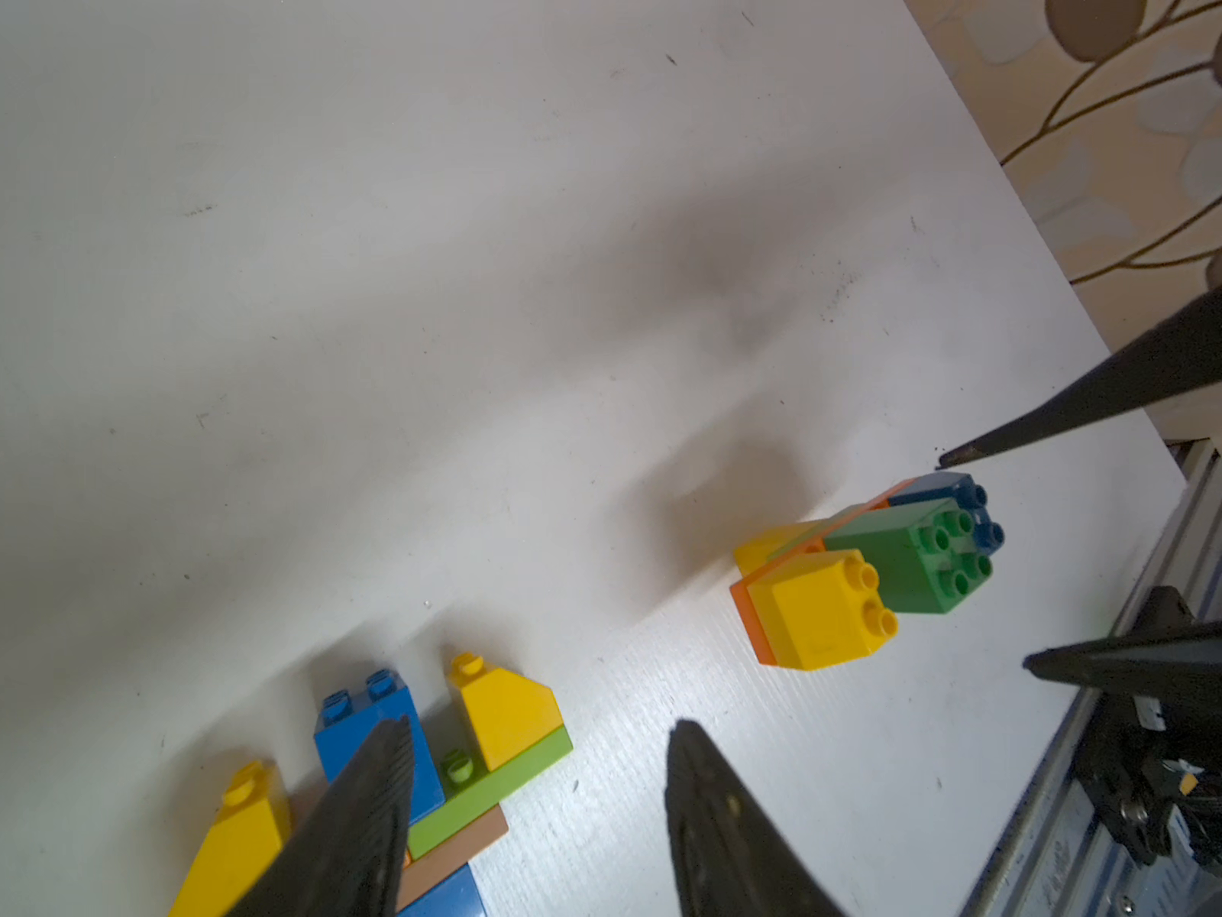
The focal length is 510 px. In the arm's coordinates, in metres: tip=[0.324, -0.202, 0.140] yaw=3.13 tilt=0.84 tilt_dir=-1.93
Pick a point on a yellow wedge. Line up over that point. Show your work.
Yellow wedge: pixel (505, 714)
Where the gripper would land: (431, 685)
Gap right in the picture ~ 0.021 m
Gap up in the picture ~ -0.008 m
Picture right, in the arm's axes = (cos(yaw), sin(yaw)) = (cos(3.13), sin(3.13)) = (-1.000, 0.012)
Picture up, in the arm's axes = (-sin(yaw), cos(yaw)) = (-0.012, -1.000)
Move = gap right * picture right + gap up * picture up = 0.021 * (-1.000, 0.012) + (-0.008) * (-0.012, -1.000) = (-0.021, 0.008) m
Goal = tip + move = (0.324, -0.202) + (-0.021, 0.008) = (0.303, -0.194) m
Length of the move = sqrt((-0.021)**2 + 0.008**2) = 0.022 m
Lined up before the move (within 0.02 m)? 0.022 >= 0.02, so no
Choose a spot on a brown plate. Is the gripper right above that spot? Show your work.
Brown plate: pixel (460, 844)
Where the gripper would land: (431, 685)
Gap right in the picture ~ 0.008 m
Gap up in the picture ~ -0.045 m
Picture right, in the arm's axes = (cos(yaw), sin(yaw)) = (cos(3.13), sin(3.13)) = (-1.000, 0.012)
Picture up, in the arm's axes = (-sin(yaw), cos(yaw)) = (-0.012, -1.000)
Move = gap right * picture right + gap up * picture up = 0.008 * (-1.000, 0.012) + (-0.045) * (-0.012, -1.000) = (-0.007, 0.045) m
Goal = tip + move = (0.324, -0.202) + (-0.007, 0.045) = (0.317, -0.157) m
Length of the move = sqrt((-0.007)**2 + 0.045**2) = 0.046 m
Lined up (within 0.02 m)? 0.046 >= 0.02, so no
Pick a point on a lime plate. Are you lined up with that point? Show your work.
Lime plate: pixel (501, 781)
Where the gripper would land: (431, 685)
Gap right in the picture ~ 0.020 m
Gap up in the picture ~ -0.028 m
Picture right, in the arm's axes = (cos(yaw), sin(yaw)) = (cos(3.13), sin(3.13)) = (-1.000, 0.012)
Picture up, in the arm's axes = (-sin(yaw), cos(yaw)) = (-0.012, -1.000)
Move = gap right * picture right + gap up * picture up = 0.020 * (-1.000, 0.012) + (-0.028) * (-0.012, -1.000) = (-0.020, 0.028) m
Goal = tip + move = (0.324, -0.202) + (-0.020, 0.028) = (0.304, -0.174) m
Length of the move = sqrt((-0.020)**2 + 0.028**2) = 0.034 m
Lined up (within 0.02 m)? 0.034 >= 0.02, so no
